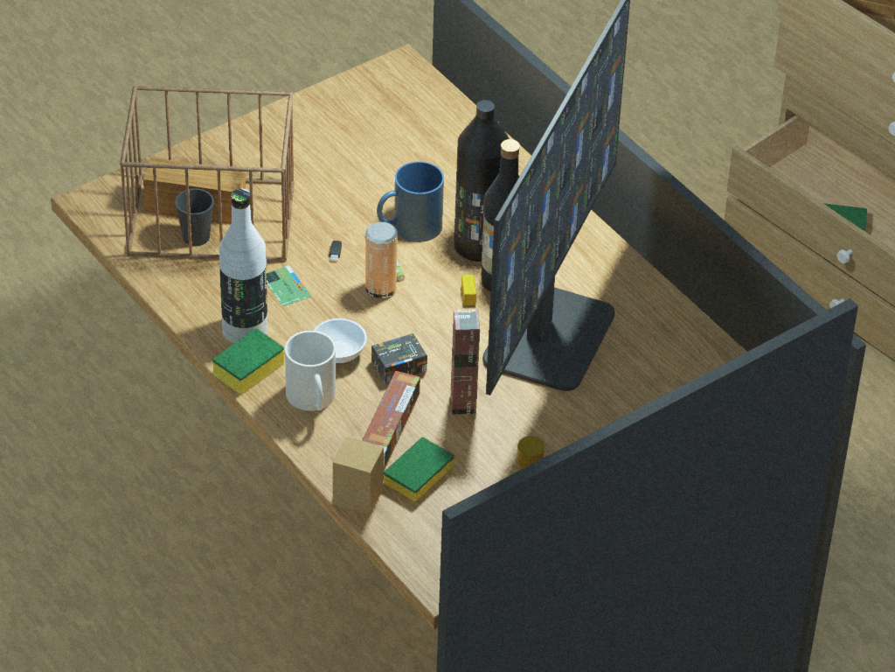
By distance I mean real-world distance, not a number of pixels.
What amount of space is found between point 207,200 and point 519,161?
579 millimetres

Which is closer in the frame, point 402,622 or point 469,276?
point 469,276

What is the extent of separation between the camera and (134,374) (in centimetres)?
573.7

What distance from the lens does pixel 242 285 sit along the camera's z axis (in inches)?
184.30

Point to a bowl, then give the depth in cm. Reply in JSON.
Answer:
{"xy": [344, 338], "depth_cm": 478.4}

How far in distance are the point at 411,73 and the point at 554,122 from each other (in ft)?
3.030

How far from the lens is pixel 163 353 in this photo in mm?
5781

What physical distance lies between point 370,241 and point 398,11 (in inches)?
74.64

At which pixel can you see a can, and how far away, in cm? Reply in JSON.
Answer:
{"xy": [381, 260], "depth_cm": 479.7}

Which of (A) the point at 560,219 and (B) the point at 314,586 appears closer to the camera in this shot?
(A) the point at 560,219

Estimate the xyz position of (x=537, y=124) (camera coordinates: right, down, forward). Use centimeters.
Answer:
(16.4, -38.2, 520.5)

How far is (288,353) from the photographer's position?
465.9 centimetres

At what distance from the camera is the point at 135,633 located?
5.267 m

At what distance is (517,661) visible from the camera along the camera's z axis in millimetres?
4512

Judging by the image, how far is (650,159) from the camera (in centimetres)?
495.7

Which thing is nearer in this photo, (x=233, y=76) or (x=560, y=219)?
(x=560, y=219)

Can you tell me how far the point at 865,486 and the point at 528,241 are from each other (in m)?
1.381

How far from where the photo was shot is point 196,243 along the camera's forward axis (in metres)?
4.940

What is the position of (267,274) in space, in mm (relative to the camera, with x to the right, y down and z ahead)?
(-306, -105, 4899)
